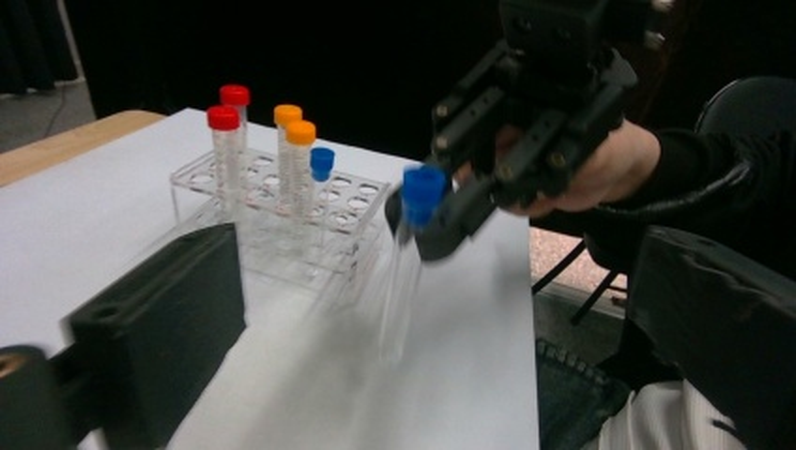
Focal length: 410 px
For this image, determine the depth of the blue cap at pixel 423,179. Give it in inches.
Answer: About 6.3 in.
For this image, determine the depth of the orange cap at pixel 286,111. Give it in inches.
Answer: About 12.4 in.
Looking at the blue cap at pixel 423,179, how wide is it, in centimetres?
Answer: About 1.5 cm.
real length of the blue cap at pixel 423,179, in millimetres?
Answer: About 23 mm.
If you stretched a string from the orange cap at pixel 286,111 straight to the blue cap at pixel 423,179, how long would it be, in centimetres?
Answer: About 19.6 cm.
